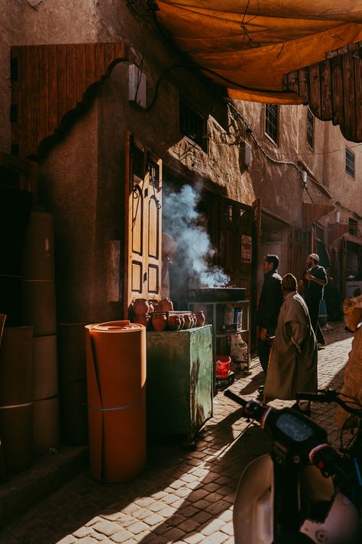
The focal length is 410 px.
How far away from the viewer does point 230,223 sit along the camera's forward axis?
846 centimetres

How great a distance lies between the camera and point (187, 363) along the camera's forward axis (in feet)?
14.1

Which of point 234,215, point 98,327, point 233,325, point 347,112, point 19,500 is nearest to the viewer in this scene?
point 19,500

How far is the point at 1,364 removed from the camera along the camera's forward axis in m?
3.36

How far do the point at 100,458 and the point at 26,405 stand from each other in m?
0.80

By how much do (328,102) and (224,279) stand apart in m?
3.76

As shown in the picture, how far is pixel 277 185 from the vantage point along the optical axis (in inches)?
452

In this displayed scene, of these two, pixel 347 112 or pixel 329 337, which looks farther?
pixel 329 337

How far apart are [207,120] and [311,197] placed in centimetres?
804

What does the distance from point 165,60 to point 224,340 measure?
4851mm

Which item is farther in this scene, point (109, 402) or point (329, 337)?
point (329, 337)

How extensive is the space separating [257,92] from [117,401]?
6559mm

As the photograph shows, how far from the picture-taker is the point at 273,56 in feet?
20.8

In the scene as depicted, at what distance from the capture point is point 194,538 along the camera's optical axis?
2830mm

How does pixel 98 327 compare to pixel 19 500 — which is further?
pixel 98 327

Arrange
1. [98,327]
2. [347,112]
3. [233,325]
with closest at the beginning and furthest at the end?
[98,327]
[347,112]
[233,325]

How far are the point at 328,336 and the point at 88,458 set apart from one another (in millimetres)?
9460

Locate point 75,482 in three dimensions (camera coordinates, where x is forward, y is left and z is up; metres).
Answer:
(3.66, 0.95, -1.88)

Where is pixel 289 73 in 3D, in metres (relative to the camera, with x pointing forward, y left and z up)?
(5.98, -1.59, 2.89)

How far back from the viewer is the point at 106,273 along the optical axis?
472cm

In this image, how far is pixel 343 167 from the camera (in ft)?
62.2

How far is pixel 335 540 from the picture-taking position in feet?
5.00

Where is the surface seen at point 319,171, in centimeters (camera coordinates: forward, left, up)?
(1593, -539, 392)
